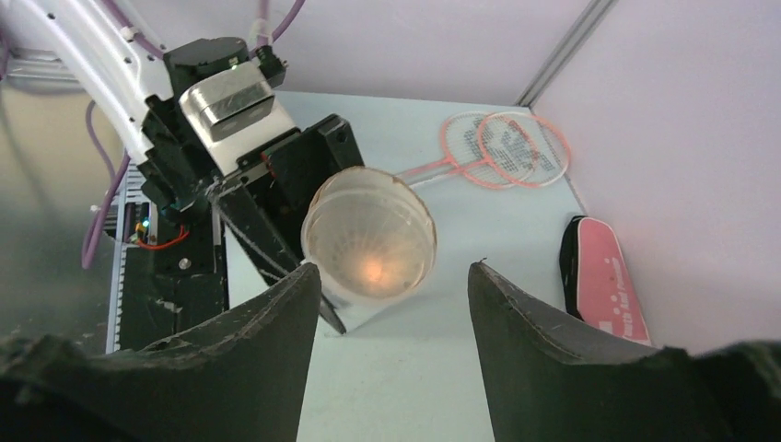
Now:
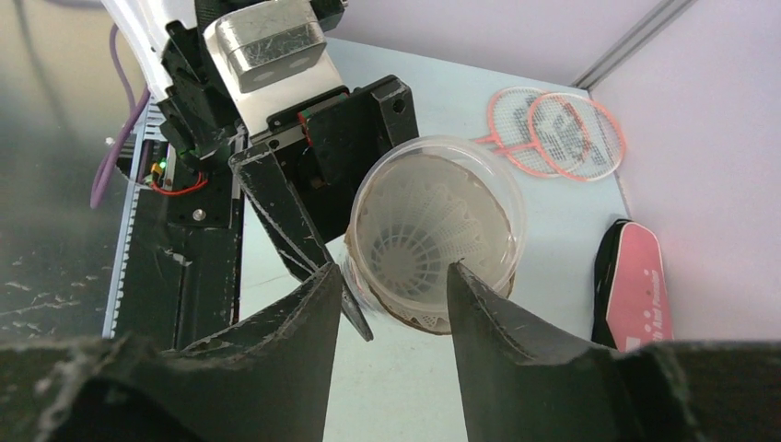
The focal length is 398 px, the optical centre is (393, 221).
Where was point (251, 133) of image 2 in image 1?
[225, 174]
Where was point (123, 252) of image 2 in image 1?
[116, 307]
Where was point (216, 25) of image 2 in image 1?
[189, 92]
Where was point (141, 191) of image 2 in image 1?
[128, 250]
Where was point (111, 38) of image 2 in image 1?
[87, 117]
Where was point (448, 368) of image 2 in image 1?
[436, 374]
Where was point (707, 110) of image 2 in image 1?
[629, 109]
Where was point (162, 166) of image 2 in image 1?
[145, 224]
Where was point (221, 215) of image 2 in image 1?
[205, 262]
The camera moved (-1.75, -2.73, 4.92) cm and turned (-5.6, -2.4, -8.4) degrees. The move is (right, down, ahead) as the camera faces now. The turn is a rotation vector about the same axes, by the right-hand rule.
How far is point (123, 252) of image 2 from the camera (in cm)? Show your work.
Match in image 1: (116, 307)
Lens distortion: small
With the camera's turn undone = (116, 307) rotated by (5.6, 2.4, 8.4) degrees = (137, 227)
Shift in y = 227 - 252 = -25 px
Pixels from centre = 227 - 221 = 6 px
Depth = (focal length * move down - pixels from centre * move ahead) / shift = (398 * (-2.73) - 6 * 4.92) / (-25) = (-1086.54 - 29.52) / (-25) = -1116.06 / (-25) = 44.6 cm
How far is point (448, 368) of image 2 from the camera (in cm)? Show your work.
Match in image 1: (436, 374)
Lens distortion: small
With the camera's turn undone = (436, 374) rotated by (5.6, 2.4, 8.4) degrees = (432, 337)
Shift in y = 337 - 368 = -31 px
Pixels from centre = 337 - 221 = 116 px
Depth = (focal length * move down - pixels from centre * move ahead) / shift = (398 * (-2.73) - 116 * 4.92) / (-31) = (-1086.54 - 570.72) / (-31) = -1657.26 / (-31) = 53.5 cm
